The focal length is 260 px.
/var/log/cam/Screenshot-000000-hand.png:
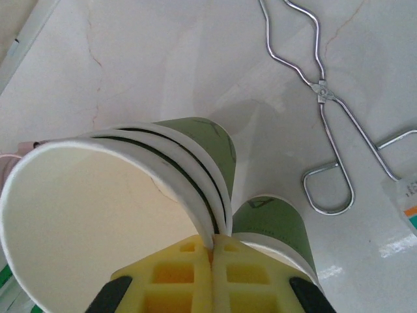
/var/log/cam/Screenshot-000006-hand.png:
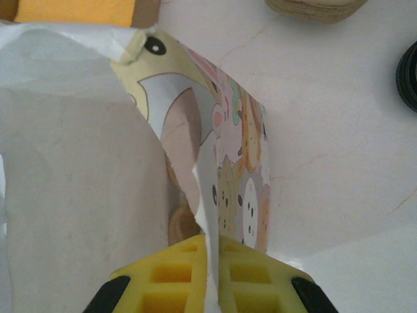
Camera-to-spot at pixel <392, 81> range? 0.282 meters
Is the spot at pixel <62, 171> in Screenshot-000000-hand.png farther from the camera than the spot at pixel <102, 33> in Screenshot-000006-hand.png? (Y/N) Y
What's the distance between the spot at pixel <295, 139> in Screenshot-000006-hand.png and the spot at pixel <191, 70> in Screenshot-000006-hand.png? 0.256 meters
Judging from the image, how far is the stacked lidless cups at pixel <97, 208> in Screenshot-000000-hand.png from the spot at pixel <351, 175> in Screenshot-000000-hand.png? 0.200 meters
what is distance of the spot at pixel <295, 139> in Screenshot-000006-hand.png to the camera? 0.310 meters
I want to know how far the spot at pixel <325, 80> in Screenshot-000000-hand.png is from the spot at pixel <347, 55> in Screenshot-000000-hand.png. 0.024 meters
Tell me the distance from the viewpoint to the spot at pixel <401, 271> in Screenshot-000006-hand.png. 0.295 meters
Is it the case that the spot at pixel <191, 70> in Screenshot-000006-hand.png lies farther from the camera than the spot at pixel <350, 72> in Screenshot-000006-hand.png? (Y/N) N
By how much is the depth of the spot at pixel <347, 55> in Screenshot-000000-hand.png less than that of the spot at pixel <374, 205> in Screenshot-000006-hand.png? 0.097 meters
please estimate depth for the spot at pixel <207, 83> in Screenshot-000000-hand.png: 0.241 meters
